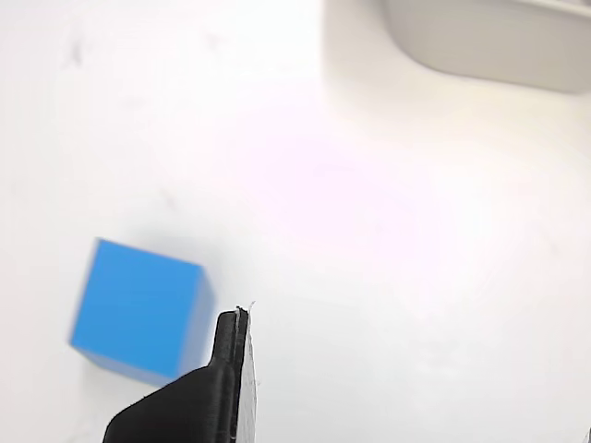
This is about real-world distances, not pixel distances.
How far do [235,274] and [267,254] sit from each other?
0.019 m

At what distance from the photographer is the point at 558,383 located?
0.974 feet

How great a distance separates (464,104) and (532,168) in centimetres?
5.5

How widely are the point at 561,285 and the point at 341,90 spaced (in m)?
0.166

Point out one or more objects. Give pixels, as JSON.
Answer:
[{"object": "blue cube", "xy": [139, 309]}]

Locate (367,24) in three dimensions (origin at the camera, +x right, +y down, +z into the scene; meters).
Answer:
(0.034, -0.125, 0.381)

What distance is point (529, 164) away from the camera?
0.346 m

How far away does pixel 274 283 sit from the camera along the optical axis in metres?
0.312

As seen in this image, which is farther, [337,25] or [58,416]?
[337,25]

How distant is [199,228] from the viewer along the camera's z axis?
321 millimetres

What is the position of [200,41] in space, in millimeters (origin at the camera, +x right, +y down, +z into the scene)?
(-68, -111, 369)

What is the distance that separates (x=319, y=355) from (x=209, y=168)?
0.115 metres

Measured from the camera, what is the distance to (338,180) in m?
0.335

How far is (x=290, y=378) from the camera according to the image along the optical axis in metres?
0.294

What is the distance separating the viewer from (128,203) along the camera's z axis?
32.3 centimetres

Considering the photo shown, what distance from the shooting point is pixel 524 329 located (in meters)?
0.308
